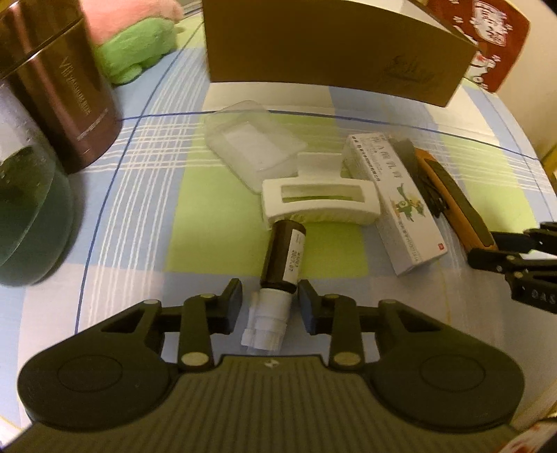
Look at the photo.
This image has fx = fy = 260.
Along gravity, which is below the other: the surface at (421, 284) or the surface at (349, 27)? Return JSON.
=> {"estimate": "surface at (421, 284)"}
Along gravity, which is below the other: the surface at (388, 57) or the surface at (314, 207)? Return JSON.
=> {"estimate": "surface at (314, 207)"}
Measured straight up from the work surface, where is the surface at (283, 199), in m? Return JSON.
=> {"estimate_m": 0.021}
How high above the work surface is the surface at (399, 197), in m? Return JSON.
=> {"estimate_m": 0.025}
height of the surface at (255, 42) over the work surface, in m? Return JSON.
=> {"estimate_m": 0.057}
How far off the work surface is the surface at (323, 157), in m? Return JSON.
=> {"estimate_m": 0.034}
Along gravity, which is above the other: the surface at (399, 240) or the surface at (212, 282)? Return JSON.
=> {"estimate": "surface at (399, 240)"}
